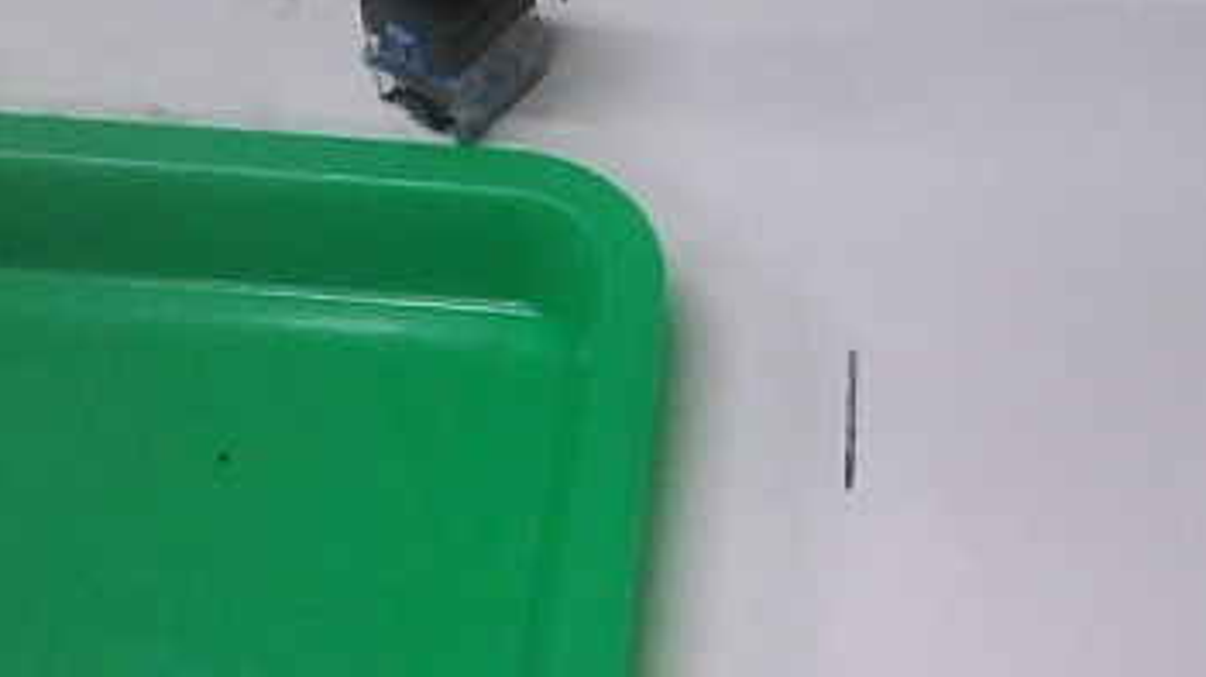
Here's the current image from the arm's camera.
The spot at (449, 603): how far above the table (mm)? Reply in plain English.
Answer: Its height is 0 millimeters.
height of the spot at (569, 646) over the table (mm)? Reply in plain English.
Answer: Its height is 28 millimeters.
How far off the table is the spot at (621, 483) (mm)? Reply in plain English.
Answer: It's 29 millimeters up.
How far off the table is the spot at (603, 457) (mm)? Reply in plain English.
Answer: It's 28 millimeters up.
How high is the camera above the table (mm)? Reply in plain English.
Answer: It's 315 millimeters up.
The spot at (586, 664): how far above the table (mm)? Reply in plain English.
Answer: It's 28 millimeters up.
